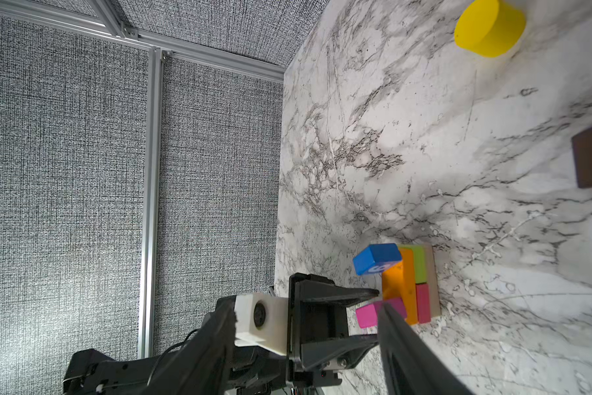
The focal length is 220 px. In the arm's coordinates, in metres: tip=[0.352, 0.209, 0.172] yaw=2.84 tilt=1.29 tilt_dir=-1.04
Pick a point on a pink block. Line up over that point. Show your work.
Pink block: pixel (424, 314)
Where the gripper would land: (517, 288)
Offset right in the image ≈ -0.061 m
Offset up in the image ≈ -0.027 m
Image right, in the arm's axes = (cos(yaw), sin(yaw)) = (cos(2.84), sin(2.84)) = (-0.955, 0.297)
Image up, in the arm's axes = (-sin(yaw), cos(yaw)) = (-0.297, -0.955)
Move = offset right × image right + offset up × image up = -0.061 × (-0.955, 0.297) + (-0.027) × (-0.297, -0.955) = (0.066, 0.008) m
Goal = tip + move = (0.352, 0.209) + (0.066, 0.008) = (0.418, 0.217) m
Length of the move = √(0.066² + 0.008²) = 0.066 m
Already lined up (within 0.02 m)? 0.066 ≥ 0.02, so no
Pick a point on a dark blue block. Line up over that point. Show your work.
Dark blue block: pixel (380, 257)
Where the gripper would land: (517, 288)
Offset right in the image ≈ -0.056 m
Offset up in the image ≈ 0.019 m
Image right, in the arm's axes = (cos(yaw), sin(yaw)) = (cos(2.84), sin(2.84)) = (-0.955, 0.297)
Image up, in the arm's axes = (-sin(yaw), cos(yaw)) = (-0.297, -0.955)
Move = offset right × image right + offset up × image up = -0.056 × (-0.955, 0.297) + 0.019 × (-0.297, -0.955) = (0.048, -0.035) m
Goal = tip + move = (0.352, 0.209) + (0.048, -0.035) = (0.400, 0.174) m
Length of the move = √(0.048² + (-0.035)²) = 0.059 m
Already lined up (within 0.02 m)? 0.059 ≥ 0.02, so no
